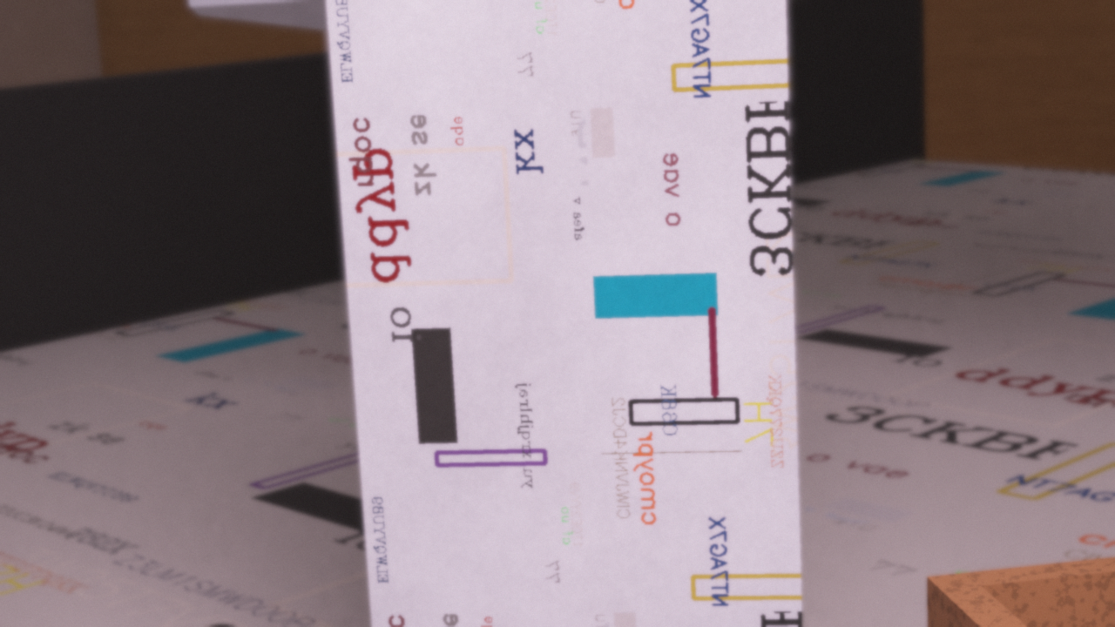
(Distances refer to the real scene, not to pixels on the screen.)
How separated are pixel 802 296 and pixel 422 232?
0.546 m

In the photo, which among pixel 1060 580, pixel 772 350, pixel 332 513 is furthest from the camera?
pixel 332 513

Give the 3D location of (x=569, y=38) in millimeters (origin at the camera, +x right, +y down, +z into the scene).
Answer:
(2, -43, 314)

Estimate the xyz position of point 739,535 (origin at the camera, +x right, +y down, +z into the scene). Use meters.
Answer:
(0.030, 0.037, 0.328)

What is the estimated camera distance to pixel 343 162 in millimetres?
323

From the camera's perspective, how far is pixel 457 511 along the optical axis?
33.3cm

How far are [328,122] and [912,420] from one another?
0.378m

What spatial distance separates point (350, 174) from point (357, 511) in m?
0.273

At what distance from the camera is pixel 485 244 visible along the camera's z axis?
32.3 cm

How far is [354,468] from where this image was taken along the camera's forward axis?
628 mm

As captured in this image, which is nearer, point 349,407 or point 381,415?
point 381,415

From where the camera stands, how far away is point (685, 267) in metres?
0.320

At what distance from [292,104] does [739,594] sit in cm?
61.9

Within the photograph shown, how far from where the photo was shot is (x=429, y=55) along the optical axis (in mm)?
317

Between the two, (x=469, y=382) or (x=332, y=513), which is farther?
(x=332, y=513)

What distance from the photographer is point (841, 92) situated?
3.916 feet

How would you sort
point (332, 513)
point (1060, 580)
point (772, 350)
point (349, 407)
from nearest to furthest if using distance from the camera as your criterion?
1. point (1060, 580)
2. point (772, 350)
3. point (332, 513)
4. point (349, 407)

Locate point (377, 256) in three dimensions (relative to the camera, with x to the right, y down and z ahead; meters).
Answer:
(-0.029, -0.009, 0.325)

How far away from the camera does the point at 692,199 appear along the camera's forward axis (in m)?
0.318

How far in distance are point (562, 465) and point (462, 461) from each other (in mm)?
17

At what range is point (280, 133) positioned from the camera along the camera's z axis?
35.84 inches

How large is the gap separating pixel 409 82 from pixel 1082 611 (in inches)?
5.17
